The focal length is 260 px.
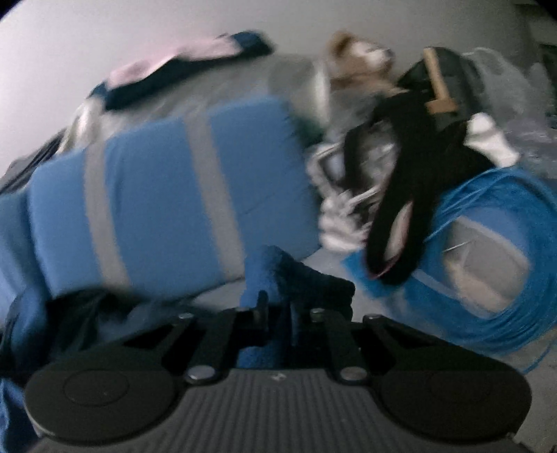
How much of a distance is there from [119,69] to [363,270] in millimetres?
641

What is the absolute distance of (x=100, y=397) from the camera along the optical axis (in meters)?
0.039

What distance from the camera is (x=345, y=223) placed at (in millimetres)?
478

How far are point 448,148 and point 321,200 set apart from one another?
0.267 meters

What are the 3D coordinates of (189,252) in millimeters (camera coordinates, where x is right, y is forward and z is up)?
(-155, 428, -26)

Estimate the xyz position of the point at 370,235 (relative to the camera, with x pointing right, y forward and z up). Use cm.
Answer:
(15.0, 40.8, 0.2)

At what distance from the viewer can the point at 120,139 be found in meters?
0.387

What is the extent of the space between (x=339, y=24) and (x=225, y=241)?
2.486 feet

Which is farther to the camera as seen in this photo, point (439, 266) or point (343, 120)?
point (343, 120)

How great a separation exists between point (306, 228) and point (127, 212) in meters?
0.329

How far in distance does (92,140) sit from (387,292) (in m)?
0.668

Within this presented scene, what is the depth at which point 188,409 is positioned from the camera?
0.042 m

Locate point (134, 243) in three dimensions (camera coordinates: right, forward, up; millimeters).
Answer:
(-249, 396, -11)

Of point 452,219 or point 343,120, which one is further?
point 343,120

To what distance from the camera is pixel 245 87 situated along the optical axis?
523mm

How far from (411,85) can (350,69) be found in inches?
9.83

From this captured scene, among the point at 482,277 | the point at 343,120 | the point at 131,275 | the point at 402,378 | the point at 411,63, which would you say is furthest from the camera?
the point at 411,63

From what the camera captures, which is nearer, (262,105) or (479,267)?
(479,267)

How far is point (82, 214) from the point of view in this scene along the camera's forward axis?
0.364m

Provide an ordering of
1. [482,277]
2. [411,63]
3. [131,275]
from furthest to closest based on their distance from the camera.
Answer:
[411,63] → [131,275] → [482,277]

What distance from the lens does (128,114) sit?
45.6 cm

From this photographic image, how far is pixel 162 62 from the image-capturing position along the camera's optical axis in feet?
1.331

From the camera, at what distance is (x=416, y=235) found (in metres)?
0.357
